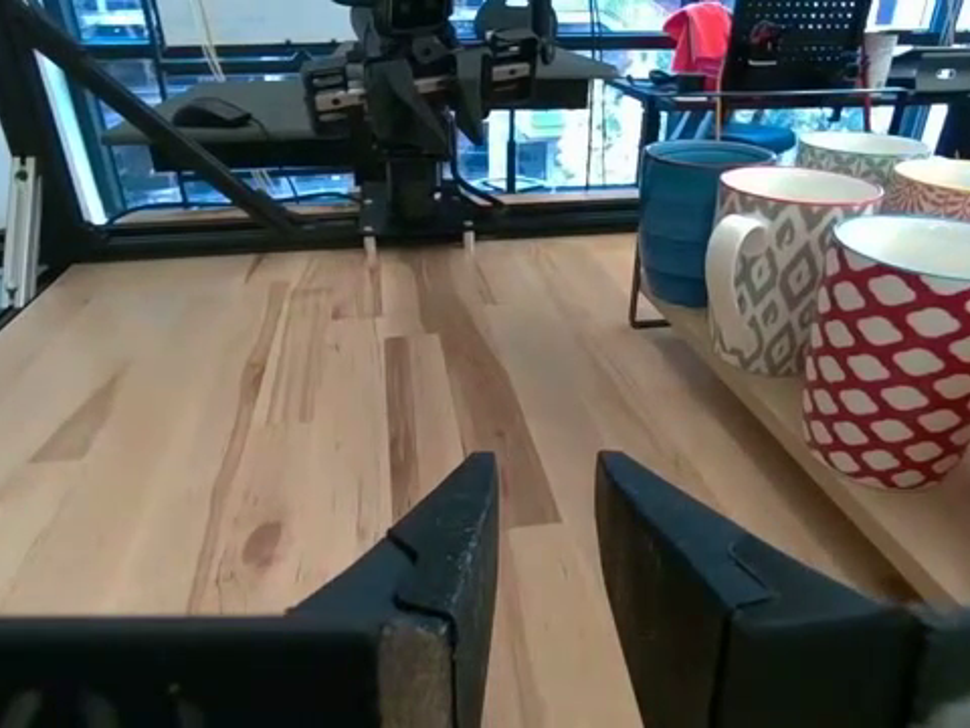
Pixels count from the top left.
Input: Are my fingertips within 22 in of the grey-patterned mug at (x=785, y=203)? Return JSON.
Output: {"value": true}
Input: How far are the fingers' ends from the blue mug at (x=686, y=164), in inches? A rough figure will do. Return JSON.
Output: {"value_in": 14}
